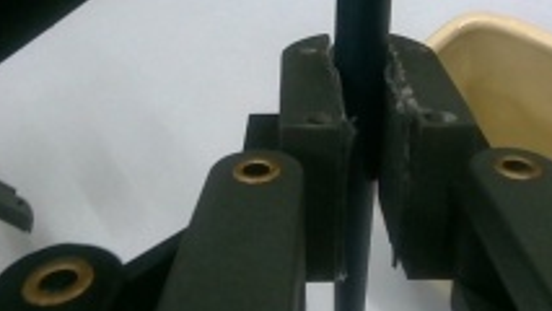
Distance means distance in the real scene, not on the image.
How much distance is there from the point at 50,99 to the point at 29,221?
0.173 m

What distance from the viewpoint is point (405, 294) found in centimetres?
27.8

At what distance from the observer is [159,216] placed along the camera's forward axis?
13.99 inches

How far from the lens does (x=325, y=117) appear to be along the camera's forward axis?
0.083m

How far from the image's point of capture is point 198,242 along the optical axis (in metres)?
0.063

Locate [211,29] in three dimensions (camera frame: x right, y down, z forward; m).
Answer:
(-0.050, -0.098, 0.437)

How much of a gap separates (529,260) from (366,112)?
49 millimetres

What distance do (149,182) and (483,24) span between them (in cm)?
23.8

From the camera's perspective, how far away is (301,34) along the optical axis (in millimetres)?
403

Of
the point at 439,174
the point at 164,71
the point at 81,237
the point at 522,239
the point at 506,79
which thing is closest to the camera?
the point at 522,239

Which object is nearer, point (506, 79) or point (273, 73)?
point (506, 79)

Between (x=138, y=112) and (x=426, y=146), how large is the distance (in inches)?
13.95

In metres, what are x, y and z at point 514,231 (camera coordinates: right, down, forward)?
(0.026, 0.008, 0.062)

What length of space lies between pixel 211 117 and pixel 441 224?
313 mm

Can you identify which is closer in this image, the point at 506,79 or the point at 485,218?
the point at 485,218

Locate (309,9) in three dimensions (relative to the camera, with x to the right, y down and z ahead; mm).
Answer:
(26, -110, 415)

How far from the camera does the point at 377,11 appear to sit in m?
0.094

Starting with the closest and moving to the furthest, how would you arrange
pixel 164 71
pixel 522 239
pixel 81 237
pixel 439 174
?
pixel 522 239 < pixel 439 174 < pixel 81 237 < pixel 164 71

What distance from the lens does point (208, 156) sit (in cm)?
36.9

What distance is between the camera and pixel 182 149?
379 mm

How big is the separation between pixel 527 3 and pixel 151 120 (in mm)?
267

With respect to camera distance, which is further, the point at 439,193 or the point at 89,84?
the point at 89,84

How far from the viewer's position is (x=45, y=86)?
46.3 cm
